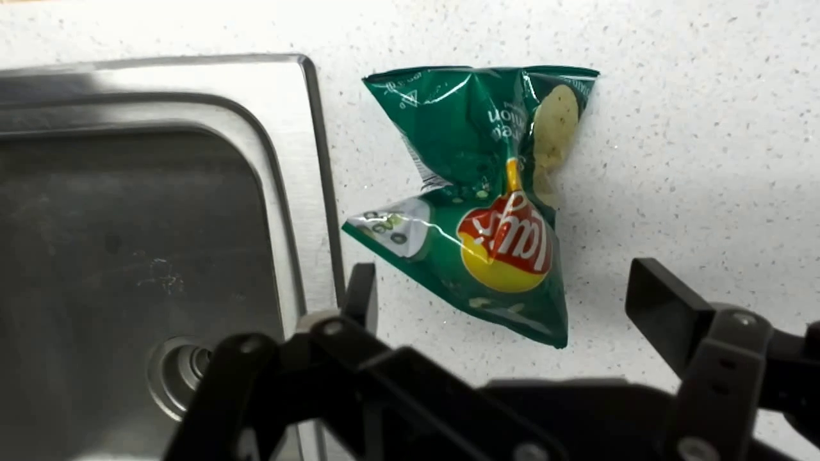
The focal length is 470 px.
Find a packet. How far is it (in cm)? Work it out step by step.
Pixel: (461, 147)
Edges: (452, 305), (481, 68)
Span in pixels = √((481 − 452)² + (305 − 68)²) = 239 px
True span ≈ 10.8 cm
Distance = focal length × true span / span in pixels = 470 × 10.8 / 239 = 21.2 cm
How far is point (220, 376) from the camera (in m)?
0.095
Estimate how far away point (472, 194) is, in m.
0.210
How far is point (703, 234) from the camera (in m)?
0.279
